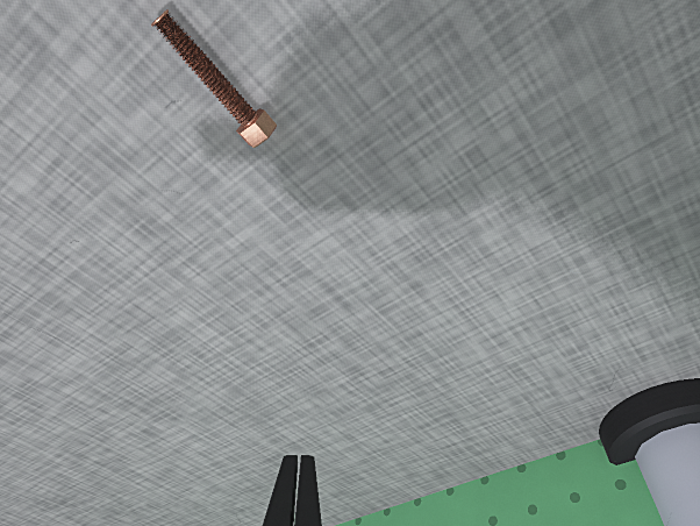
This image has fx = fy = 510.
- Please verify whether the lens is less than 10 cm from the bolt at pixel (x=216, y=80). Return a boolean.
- False
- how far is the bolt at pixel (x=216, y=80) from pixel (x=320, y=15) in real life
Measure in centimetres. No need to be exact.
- That's roughly 4 cm.
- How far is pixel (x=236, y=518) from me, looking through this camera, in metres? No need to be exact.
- The depth is 0.43 m.
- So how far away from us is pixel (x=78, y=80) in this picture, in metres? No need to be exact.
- Maybe 0.19 m.
